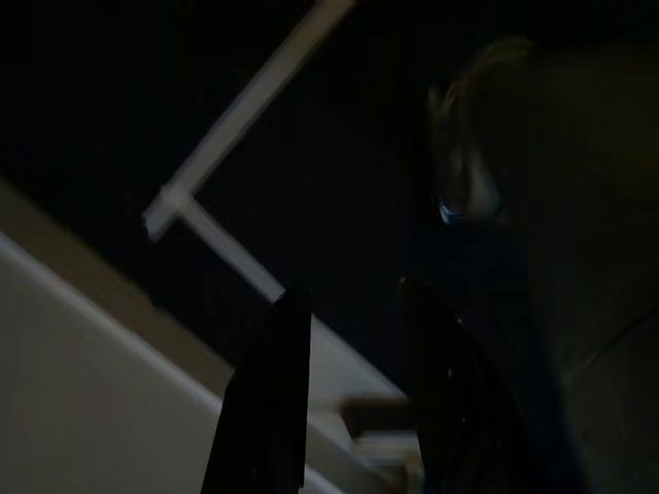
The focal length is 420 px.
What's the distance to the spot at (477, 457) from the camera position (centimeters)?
6.8 cm or so.

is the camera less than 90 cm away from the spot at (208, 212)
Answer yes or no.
Yes

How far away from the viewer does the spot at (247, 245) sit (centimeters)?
59.8 cm from the camera.

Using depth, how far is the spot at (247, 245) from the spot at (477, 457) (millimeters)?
551 mm

